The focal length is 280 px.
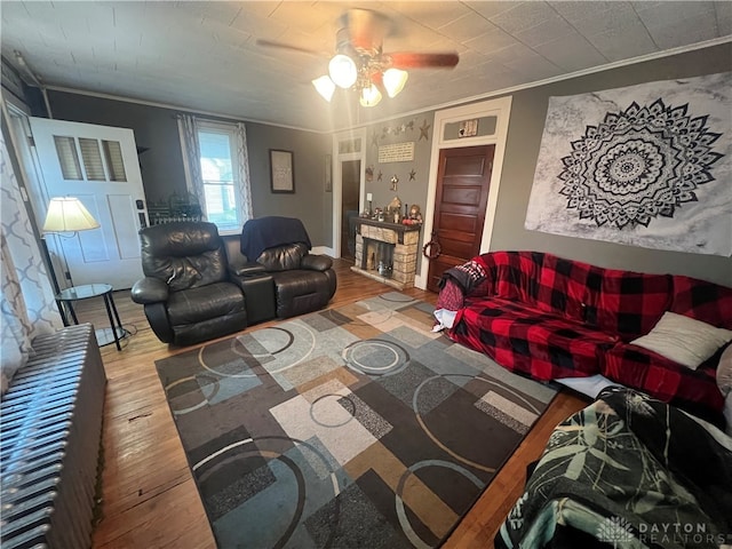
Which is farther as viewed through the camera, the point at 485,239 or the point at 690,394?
the point at 485,239

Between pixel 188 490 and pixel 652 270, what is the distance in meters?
3.44

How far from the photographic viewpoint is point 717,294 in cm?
191

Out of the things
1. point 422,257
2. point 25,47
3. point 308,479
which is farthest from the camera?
point 422,257

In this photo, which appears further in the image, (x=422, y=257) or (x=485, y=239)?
(x=422, y=257)

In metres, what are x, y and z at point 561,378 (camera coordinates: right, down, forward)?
(1.40, 0.74, 2.02)

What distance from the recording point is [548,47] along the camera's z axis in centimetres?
196

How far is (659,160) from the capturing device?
212 centimetres

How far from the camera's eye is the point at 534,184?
277cm

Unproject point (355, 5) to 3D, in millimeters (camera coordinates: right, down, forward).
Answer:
(-60, -1476, 1546)

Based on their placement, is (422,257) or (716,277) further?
(422,257)

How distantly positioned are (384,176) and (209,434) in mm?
3801

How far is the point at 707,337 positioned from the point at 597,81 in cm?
207

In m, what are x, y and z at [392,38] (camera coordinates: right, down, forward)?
(0.18, -1.59, 1.90)

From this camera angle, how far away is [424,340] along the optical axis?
8.80 ft

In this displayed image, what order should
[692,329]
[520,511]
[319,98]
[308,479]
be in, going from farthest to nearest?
[319,98]
[692,329]
[308,479]
[520,511]

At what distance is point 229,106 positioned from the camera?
12.3ft

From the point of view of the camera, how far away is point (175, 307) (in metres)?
2.34

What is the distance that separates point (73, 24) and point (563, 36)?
3.19 metres

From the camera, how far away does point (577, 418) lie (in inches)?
47.7

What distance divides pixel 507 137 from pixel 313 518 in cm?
343

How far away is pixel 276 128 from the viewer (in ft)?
15.6

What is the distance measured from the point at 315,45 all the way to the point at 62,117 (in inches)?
134
